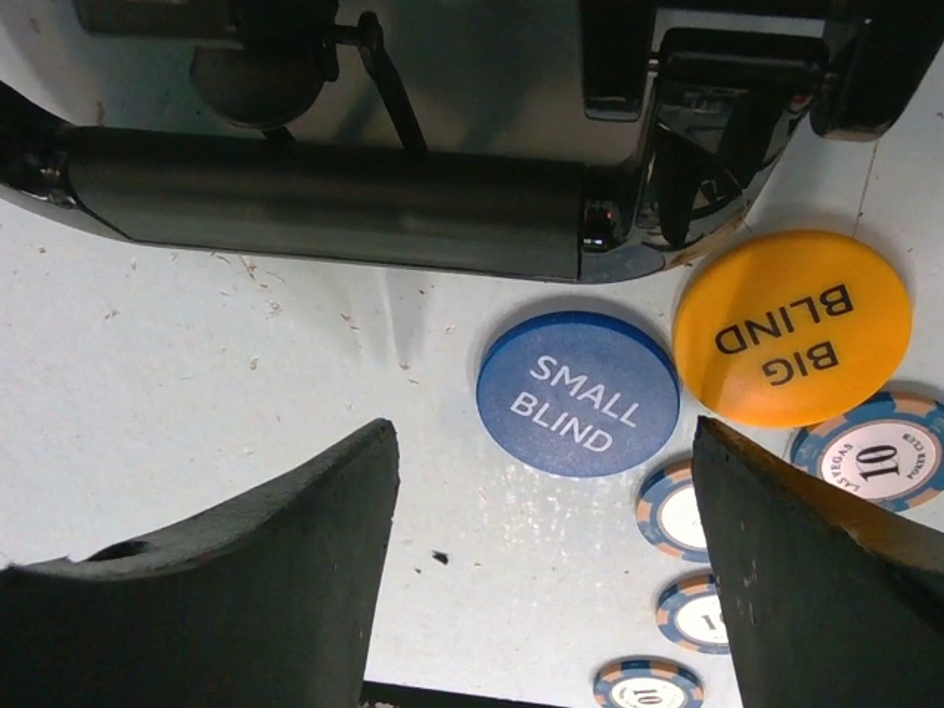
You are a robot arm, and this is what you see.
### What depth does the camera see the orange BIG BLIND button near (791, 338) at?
About 13.5 centimetres from the camera.

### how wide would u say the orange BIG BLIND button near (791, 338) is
Close to 4.8 centimetres.

